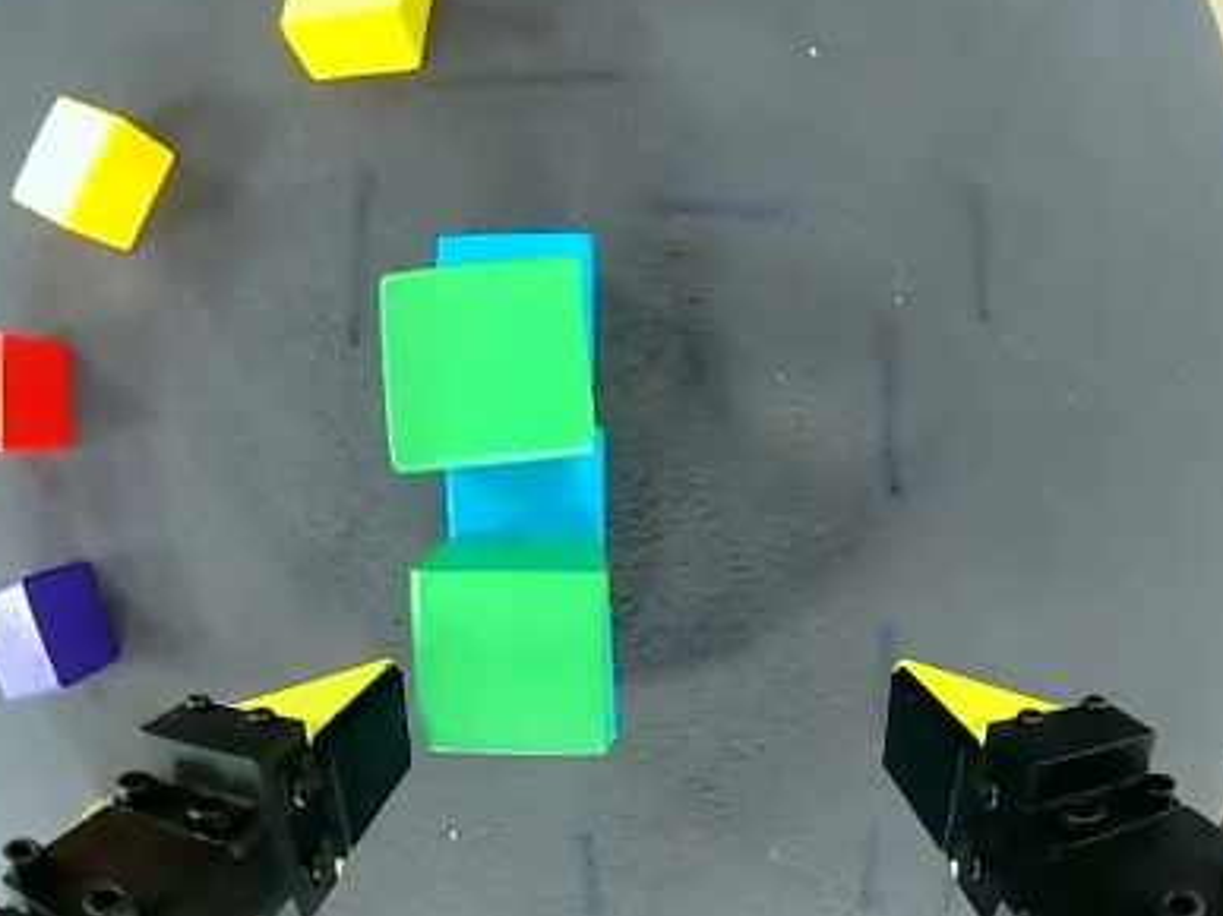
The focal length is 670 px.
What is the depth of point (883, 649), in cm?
16.6
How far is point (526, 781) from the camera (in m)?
0.15
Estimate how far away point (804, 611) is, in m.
0.16
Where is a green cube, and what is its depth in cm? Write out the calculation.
Location: (485, 342)
Endpoints: (476, 267), (496, 462)
Apparent size = √((496 - 476)² + (462 - 267)²) = 196 px
Physical size ≈ 2.8 cm
Depth = focal length · physical size / apparent size = 670 · 2.8 / 196 = 9.6 cm
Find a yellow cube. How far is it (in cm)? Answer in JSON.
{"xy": [358, 1], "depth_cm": 11.4}
